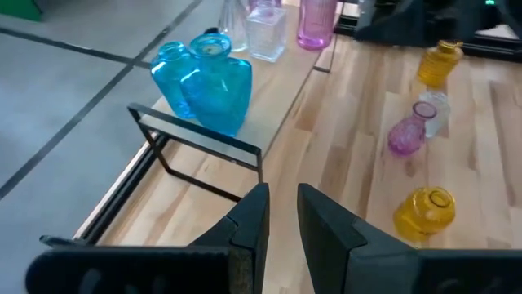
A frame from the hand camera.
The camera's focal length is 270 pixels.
Quick one: tapping the big teal vase at [216, 84] to move it farther from the tall pink vase at [318, 39]. left or right side, as seen in the image?
A: right B: left
A
Would the big teal vase at [216, 84] have a bigger row number than the tall pink vase at [318, 39] in an image array where row 0 is the top?
A: yes B: no
A
Viewed upside down, would the big teal vase at [216, 84] look lower in the photo than the tall pink vase at [318, 39]?
A: no B: yes
A
To focus on the tall pink vase at [318, 39] instead of the big teal vase at [216, 84], should a photographer set the lens nearer or farther?
A: nearer B: farther
B
In a camera coordinate system whose z axis points into the scene, would the big teal vase at [216, 84] sit at a lower z than the tall pink vase at [318, 39]?
A: yes B: no
A
In the camera's view, should the gripper head right or left to get from the big teal vase at [216, 84] to the tall pink vase at [318, 39]?
A: right B: left
A
